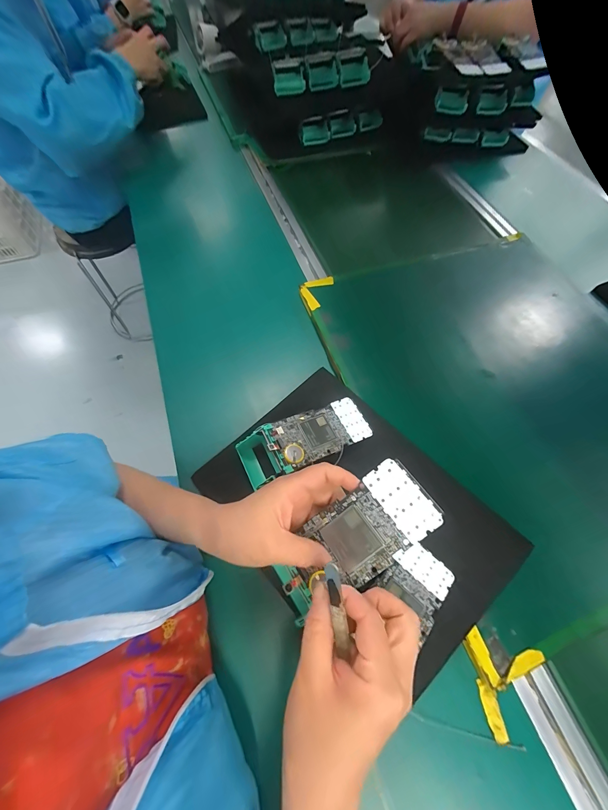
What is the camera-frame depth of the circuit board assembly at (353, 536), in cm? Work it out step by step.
Opposite edges: (274, 571), (450, 571)
True span parallel to the image plane ≈ 15.1 cm
Span in the image = 450 − 274 = 176 px
Focal length ≈ 300 px
Depth = focal length × true span / span in the image = 300 × 15.1 / 176 = 25.7 cm
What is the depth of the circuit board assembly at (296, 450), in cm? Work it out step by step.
Opposite edges: (242, 465), (361, 413)
True span parallel to the image plane ≈ 17.2 cm
Span in the image = √((361 − 242)² + (465 − 413)²) = 130 px
Depth = focal length × true span / span in the image = 300 × 17.2 / 130 = 39.7 cm
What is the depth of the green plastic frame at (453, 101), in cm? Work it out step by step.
Opposite edges: (434, 101), (468, 101)
True span parallel to the image plane ≈ 8.2 cm
Span in the image = 468 − 434 = 34 px
Depth = focal length × true span / span in the image = 300 × 8.2 / 34 = 72.4 cm
